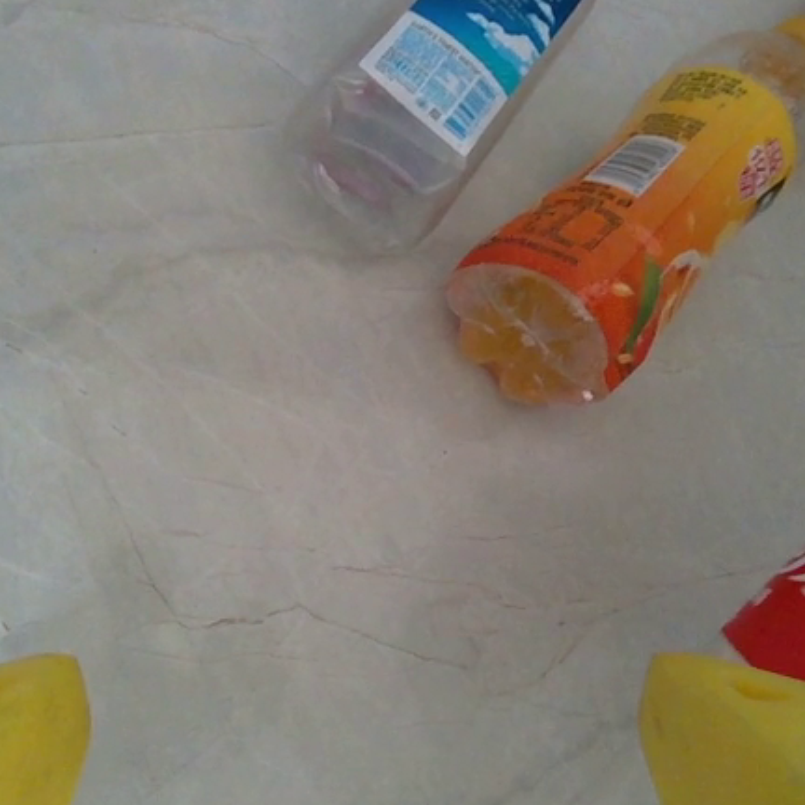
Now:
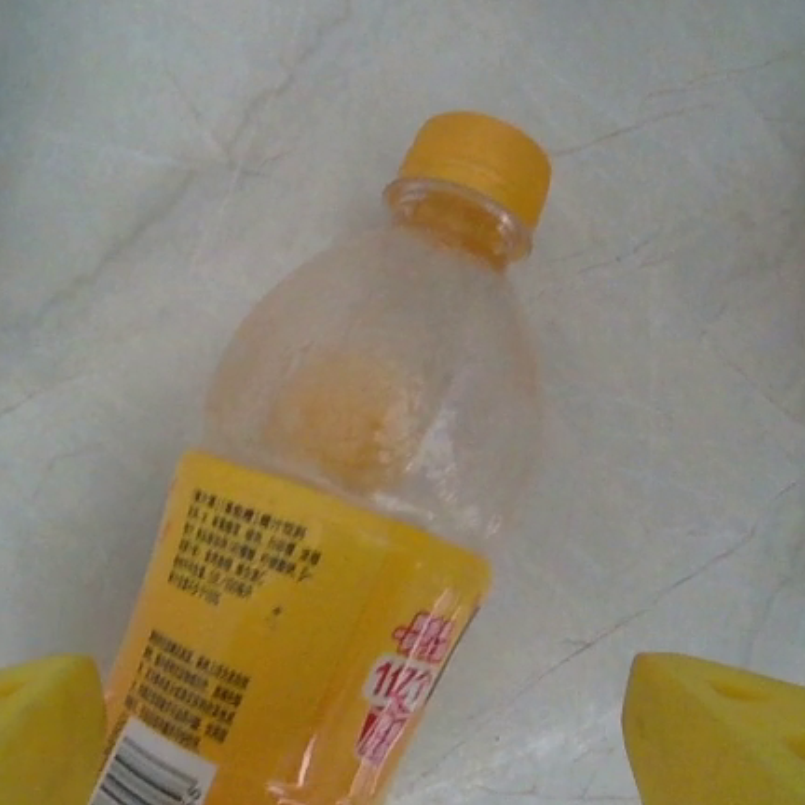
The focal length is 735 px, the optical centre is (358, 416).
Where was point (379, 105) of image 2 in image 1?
hidden
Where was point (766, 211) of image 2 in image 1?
out of view
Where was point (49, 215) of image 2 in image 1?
[494, 201]
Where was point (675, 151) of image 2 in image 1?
out of view
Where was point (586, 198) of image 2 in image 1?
[771, 306]
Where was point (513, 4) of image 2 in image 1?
hidden
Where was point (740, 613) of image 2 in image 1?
out of view
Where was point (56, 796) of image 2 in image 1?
on the gripper
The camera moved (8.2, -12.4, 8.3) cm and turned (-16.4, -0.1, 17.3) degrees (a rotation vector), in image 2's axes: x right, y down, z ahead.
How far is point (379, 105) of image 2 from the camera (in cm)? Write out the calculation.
In image 1: hidden, so can't triangulate
Depth by eye ≈ 18.1 cm
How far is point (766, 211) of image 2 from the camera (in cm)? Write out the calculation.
In image 1: out of view, so can't triangulate
Depth by eye ≈ 21.1 cm
